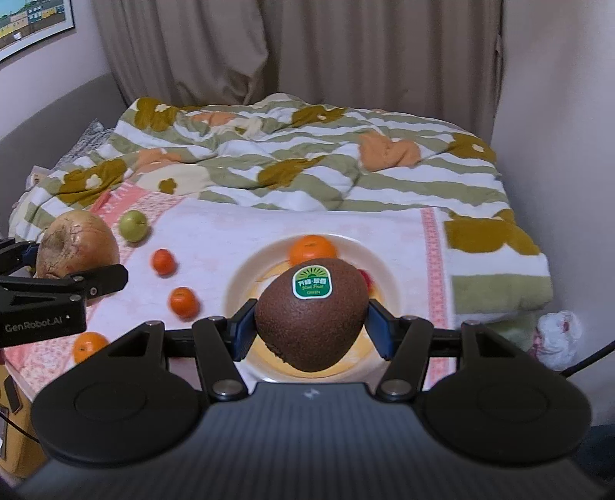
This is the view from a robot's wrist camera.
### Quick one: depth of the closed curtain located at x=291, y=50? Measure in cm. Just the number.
120.4

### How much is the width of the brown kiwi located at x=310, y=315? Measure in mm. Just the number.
46

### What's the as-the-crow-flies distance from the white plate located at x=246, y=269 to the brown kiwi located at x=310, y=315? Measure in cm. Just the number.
24.4

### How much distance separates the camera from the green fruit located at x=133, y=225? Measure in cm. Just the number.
41.1

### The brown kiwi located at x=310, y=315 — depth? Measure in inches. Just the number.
4.5

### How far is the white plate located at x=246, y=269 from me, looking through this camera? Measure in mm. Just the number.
345

